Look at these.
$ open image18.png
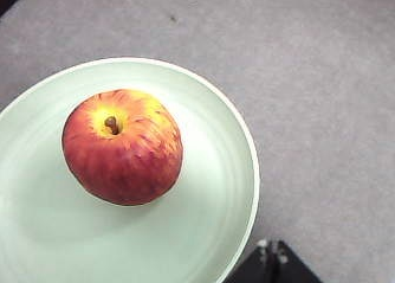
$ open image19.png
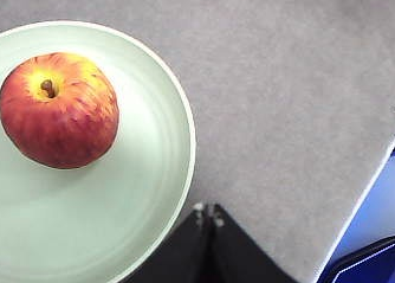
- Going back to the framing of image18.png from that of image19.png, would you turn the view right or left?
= left
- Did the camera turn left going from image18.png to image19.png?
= no
